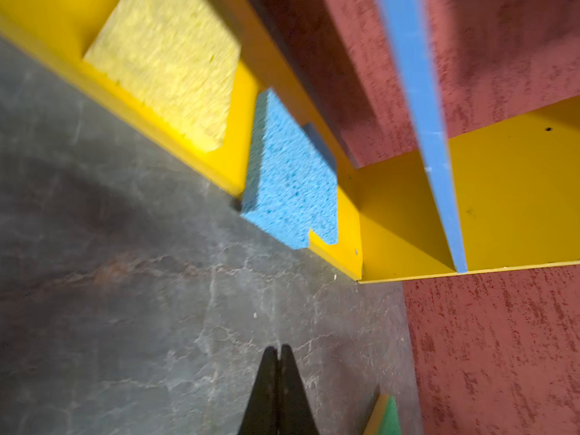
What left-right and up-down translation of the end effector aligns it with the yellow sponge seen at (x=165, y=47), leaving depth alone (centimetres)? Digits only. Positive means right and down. (-6.3, -10.0)
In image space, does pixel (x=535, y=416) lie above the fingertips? no
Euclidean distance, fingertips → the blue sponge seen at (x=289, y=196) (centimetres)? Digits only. 14.6
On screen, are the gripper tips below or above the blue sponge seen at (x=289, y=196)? below
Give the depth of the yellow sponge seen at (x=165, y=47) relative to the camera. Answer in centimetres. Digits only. 14.2
